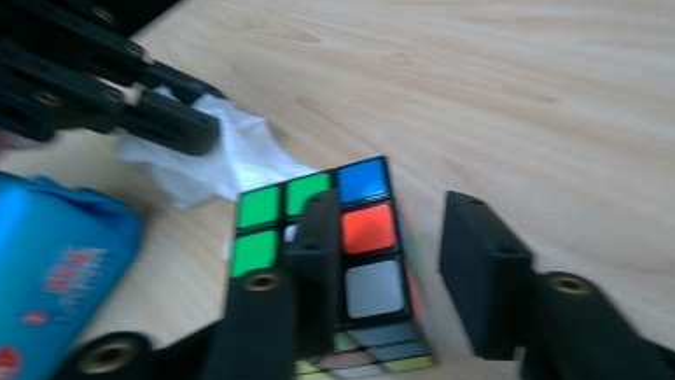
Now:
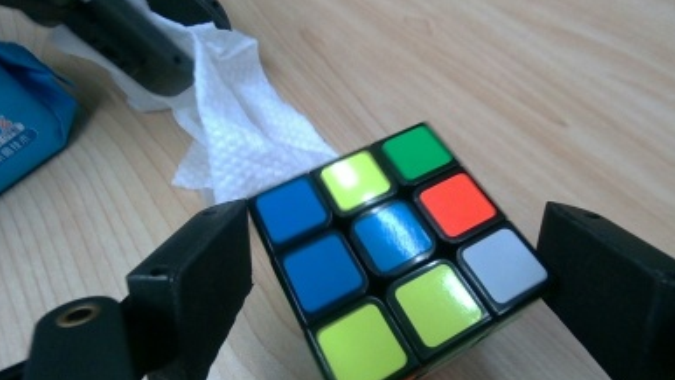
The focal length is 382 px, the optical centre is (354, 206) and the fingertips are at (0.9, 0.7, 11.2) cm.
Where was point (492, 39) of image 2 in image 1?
[465, 48]
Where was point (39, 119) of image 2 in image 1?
[111, 240]
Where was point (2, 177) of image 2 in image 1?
[95, 296]
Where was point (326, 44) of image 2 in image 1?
[322, 103]
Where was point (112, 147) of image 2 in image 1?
[172, 246]
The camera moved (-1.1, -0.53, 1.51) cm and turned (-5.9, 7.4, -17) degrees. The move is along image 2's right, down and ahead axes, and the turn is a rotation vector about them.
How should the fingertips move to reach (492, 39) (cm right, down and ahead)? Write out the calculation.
Same point in image 1: (465, 48)
Lens distortion: small
With the camera's turn undone = (465, 48) rotated by (5.9, -7.4, 17) degrees = (464, 40)
Parallax in x = 464 − 492 = -28 px
Pixels from centre = 464 − 354 = 110 px
Depth = (focal length × move right − pixels from centre × move ahead) / parallax = (382 × (-1.1) − 110 × 1.51) / (-28) = (-420.2 − 166.1) / (-28) = -586.3 / (-28) = 20.9 cm
Right of the camera = (x − centre x) × depth / focal length = (492 − 354) × 20.9 / 382 = 7.6 cm
Down from the camera = (y − centre y) × depth / focal length = (39 − 206) × 20.9 / 382 = -9.1 cm
Offset = (right, down, depth) − fingertips = (7.6, -9.1, 20.9) − (0.9, 0.7, 11.2) = (6.7, -9.8, 9.7) cm
Between the fingers? no
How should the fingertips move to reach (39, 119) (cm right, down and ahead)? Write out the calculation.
Same point in image 1: (111, 240)
Lens distortion: small
With the camera's turn undone = (111, 240) rotated by (5.9, -7.4, 17) degrees = (41, 115)
Parallax in y = 115 − 119 = -4 px, too small to triangulate
Estimated depth ≈ 16.5 cm
Right of the camera ≈ -13.8 cm
Down from the camera ≈ -3.8 cm
Offset = (right, down, depth) − fingertips = (-13.8, -3.8, 16.5) − (0.9, 0.7, 11.2) = (-14.7, -4.5, 5.3) cm
Between the fingers? no
